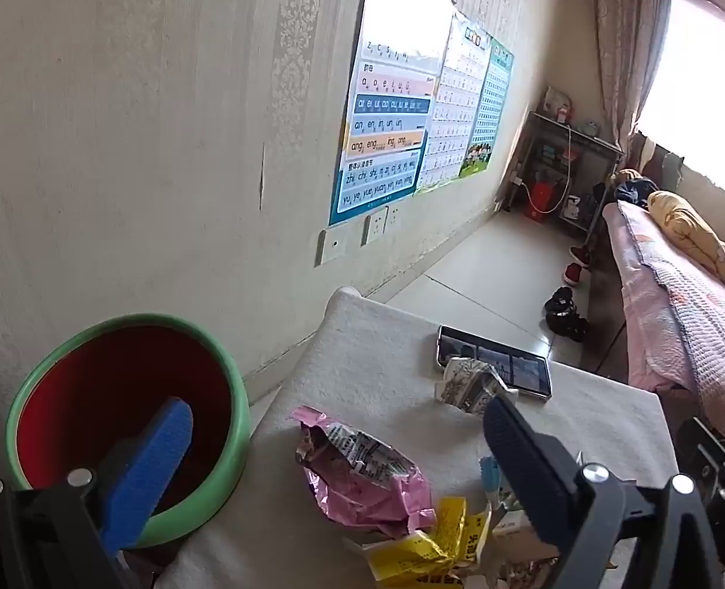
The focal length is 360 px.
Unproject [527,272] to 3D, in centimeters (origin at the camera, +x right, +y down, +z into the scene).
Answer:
(82.5, -11.2, 166.6)

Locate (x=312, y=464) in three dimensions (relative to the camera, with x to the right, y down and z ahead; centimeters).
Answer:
(-3.7, 13.0, 25.1)

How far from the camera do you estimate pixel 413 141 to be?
896 mm

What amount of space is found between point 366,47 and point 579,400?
2.246ft

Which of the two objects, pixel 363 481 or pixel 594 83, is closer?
pixel 363 481

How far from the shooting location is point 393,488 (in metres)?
0.232

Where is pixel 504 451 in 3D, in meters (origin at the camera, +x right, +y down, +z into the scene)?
(0.041, 0.044, 0.089)

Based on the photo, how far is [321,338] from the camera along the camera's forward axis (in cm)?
41.0

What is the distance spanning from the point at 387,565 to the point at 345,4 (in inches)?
28.72

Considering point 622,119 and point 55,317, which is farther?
point 622,119

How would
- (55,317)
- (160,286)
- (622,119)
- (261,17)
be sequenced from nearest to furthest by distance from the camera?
(55,317) < (261,17) < (160,286) < (622,119)

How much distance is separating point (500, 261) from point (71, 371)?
174.2 centimetres

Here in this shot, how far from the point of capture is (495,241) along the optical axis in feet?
6.149

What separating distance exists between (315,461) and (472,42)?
118.6 cm

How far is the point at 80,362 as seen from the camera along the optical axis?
11.80 inches

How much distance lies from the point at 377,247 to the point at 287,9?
0.704 metres

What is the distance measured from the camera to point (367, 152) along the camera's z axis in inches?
29.55

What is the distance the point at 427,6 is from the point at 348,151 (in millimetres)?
428

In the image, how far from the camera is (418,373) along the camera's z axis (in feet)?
1.296

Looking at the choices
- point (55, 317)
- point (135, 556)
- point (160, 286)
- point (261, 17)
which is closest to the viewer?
point (135, 556)

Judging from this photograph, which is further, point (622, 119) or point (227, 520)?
point (622, 119)

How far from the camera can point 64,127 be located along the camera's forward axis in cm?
24.7

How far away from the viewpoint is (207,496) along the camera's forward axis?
0.213 metres
